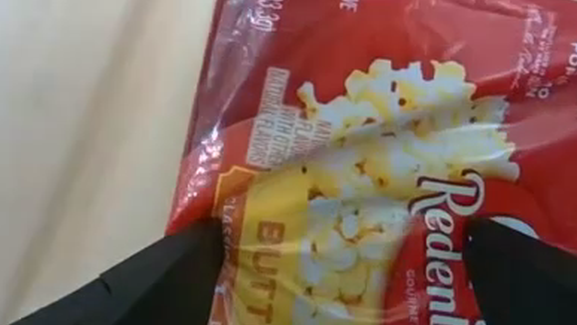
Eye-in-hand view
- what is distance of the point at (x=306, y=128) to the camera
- Depth: 10 cm.
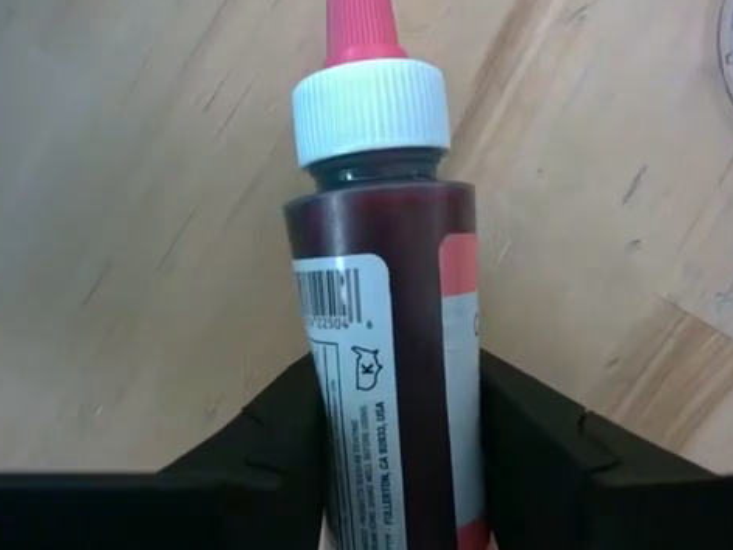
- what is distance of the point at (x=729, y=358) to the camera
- Depth: 12 cm.
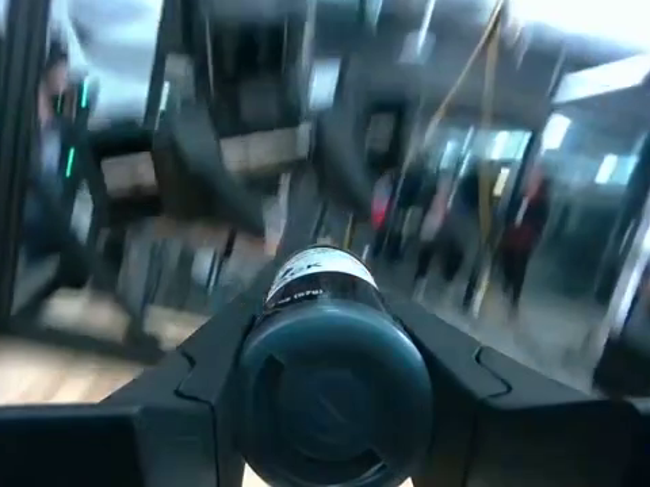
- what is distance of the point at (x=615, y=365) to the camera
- Depth: 316 cm.
